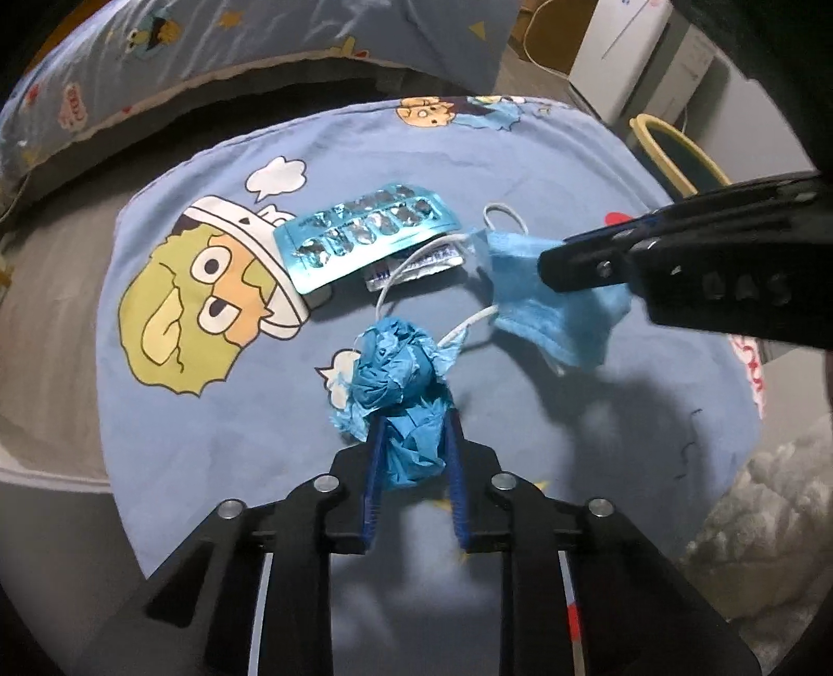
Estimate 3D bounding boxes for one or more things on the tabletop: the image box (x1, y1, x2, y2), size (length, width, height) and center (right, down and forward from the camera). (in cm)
1. blue blister pack: [274, 184, 460, 294]; [9.4, 5.6, 1.6]; [-3.0, -6.1, 17.2] cm

